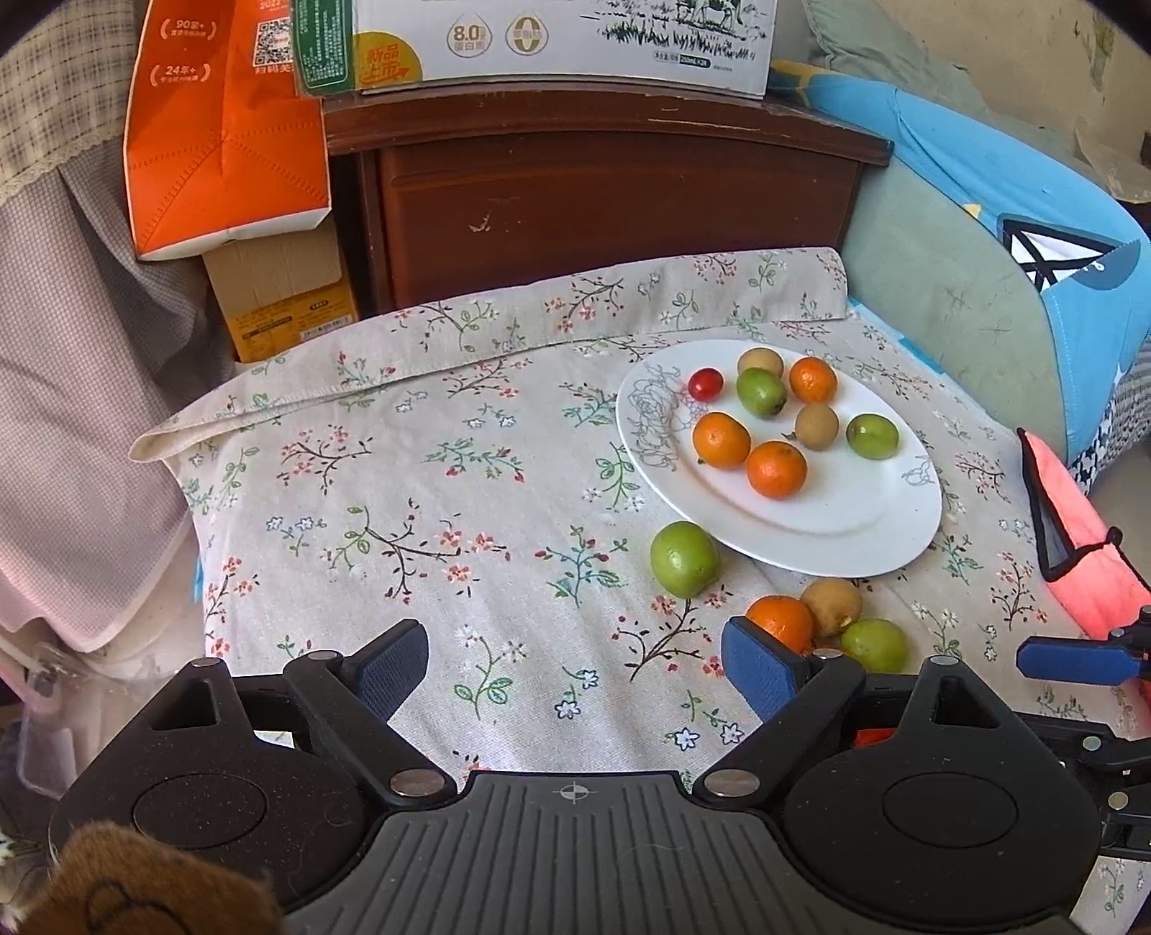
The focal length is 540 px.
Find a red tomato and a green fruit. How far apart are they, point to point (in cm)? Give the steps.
Red tomato: at (705, 384), depth ≈ 31.0 cm
Green fruit: at (685, 557), depth ≈ 21.8 cm
Offset in the image plane ≈ 9.8 cm
Depth offset = 31.0 - 21.8 = 9.2 cm
Straight-line distance = √(offset in the image plane² + depth offset²) = √(9.8² + 9.2²) = 13.4 cm
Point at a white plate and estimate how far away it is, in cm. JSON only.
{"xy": [861, 517], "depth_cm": 26.3}
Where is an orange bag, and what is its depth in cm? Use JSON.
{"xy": [225, 154], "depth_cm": 27.3}
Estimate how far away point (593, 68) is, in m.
0.30
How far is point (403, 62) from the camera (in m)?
0.25
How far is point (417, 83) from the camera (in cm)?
26.5
